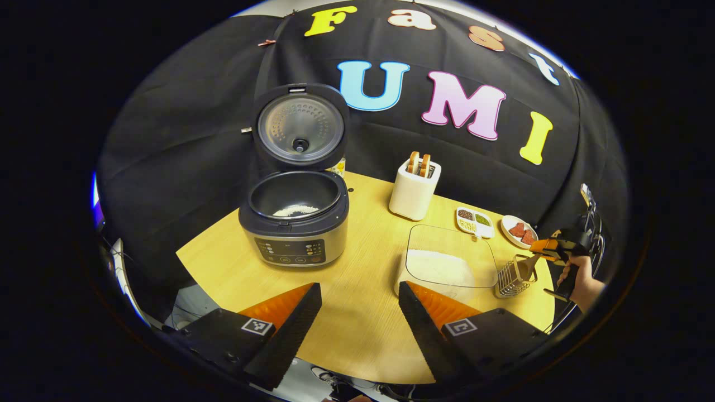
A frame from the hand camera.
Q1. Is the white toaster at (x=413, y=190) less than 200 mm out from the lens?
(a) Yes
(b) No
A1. b

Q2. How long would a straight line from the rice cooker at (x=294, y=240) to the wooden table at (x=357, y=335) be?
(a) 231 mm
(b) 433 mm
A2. a

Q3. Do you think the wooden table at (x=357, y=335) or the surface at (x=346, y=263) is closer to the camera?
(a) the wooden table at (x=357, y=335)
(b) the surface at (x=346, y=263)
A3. a

